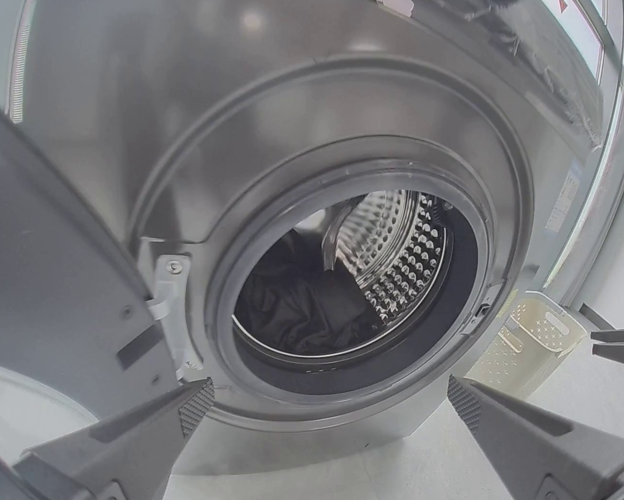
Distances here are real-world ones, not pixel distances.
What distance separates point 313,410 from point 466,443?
0.57m

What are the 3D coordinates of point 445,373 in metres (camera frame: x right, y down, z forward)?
(0.225, 0.210, 0.361)

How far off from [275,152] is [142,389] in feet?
0.56

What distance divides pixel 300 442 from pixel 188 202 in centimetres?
41.5

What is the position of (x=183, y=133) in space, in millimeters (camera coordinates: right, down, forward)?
(-70, -64, 121)

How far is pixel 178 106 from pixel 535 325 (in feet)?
3.69

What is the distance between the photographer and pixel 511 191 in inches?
8.00

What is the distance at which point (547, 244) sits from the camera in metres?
0.27

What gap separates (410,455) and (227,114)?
2.468 ft

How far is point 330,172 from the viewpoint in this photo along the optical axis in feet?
0.51

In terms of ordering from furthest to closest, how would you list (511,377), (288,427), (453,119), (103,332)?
(511,377), (288,427), (453,119), (103,332)

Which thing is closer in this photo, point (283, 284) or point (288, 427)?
point (288, 427)

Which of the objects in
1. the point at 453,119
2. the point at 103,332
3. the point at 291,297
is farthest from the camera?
the point at 291,297

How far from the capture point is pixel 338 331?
0.40m

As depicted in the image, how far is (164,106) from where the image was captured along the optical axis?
110 mm

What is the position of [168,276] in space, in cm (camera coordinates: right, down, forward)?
(-10.1, 1.8, 16.2)

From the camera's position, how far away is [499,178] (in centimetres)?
19.2

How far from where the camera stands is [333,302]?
1.345 ft

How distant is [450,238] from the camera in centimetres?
27.6

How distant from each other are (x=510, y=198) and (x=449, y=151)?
0.352 feet

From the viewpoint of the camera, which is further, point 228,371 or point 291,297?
point 291,297

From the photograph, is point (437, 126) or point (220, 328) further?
point (220, 328)

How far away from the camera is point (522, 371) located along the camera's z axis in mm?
467
